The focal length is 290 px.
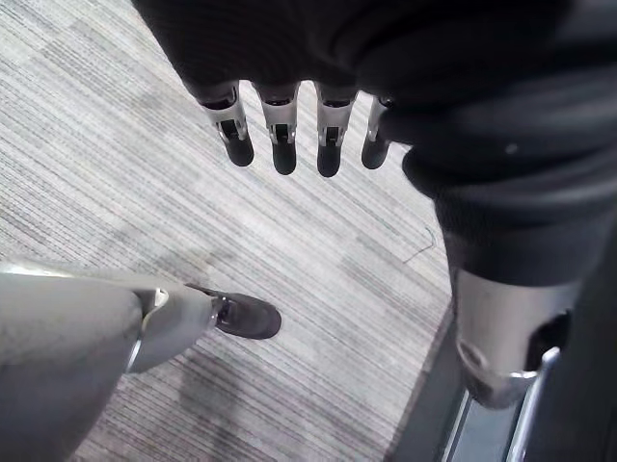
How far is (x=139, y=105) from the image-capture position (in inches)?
20.70

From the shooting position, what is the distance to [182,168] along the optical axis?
20.56 inches

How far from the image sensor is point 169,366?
0.453 meters

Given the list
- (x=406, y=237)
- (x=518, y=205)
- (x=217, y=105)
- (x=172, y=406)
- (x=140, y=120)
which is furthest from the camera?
(x=406, y=237)

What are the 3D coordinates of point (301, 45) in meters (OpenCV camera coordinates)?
(-0.004, -0.047, 0.071)

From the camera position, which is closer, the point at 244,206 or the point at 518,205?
the point at 518,205

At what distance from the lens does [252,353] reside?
1.605ft

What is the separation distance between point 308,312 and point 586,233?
492 mm

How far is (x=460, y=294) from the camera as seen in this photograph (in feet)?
0.273

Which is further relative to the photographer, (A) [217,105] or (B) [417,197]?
(B) [417,197]

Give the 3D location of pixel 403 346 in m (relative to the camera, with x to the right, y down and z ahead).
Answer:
(0.166, 0.207, 0.567)

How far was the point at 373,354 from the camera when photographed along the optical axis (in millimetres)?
547

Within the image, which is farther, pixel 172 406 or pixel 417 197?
pixel 417 197

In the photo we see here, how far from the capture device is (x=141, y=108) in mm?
525

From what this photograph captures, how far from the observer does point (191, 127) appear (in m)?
0.543

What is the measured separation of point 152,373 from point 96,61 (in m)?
0.548

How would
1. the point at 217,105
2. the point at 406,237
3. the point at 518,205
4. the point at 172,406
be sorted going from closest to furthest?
the point at 518,205
the point at 217,105
the point at 172,406
the point at 406,237

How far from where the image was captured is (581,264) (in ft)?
0.211

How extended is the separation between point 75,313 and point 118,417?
16.49 inches

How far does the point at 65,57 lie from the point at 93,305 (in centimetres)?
61.2

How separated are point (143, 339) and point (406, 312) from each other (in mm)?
501

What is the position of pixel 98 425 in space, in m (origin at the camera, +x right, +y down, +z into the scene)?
(-0.313, 0.267, 0.417)

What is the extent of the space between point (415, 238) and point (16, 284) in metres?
0.610
